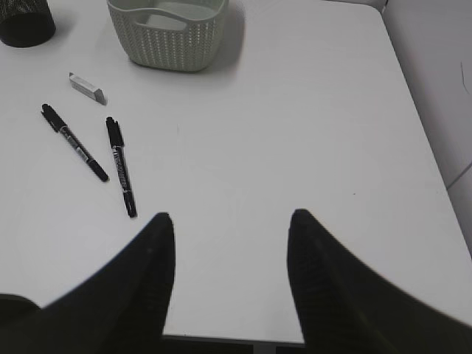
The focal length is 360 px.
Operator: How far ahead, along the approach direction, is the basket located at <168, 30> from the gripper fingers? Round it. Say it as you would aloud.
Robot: thirty-seven centimetres
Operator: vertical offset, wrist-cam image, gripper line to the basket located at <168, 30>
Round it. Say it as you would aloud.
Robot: up four centimetres
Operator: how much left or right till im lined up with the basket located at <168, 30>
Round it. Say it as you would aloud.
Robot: left seven centimetres
